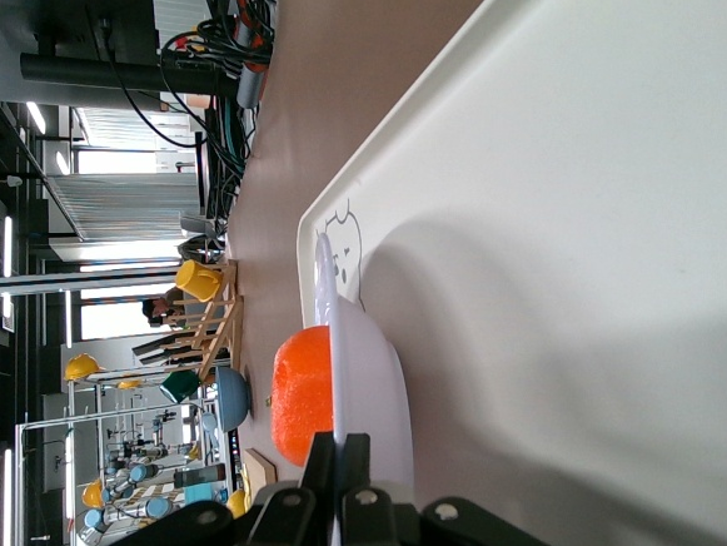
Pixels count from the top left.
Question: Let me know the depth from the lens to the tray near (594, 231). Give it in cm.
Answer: 13.2

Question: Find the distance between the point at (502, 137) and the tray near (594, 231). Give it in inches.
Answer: 2.1

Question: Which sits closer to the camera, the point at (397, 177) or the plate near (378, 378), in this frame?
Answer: plate near (378, 378)

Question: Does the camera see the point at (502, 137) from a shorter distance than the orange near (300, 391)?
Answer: Yes.

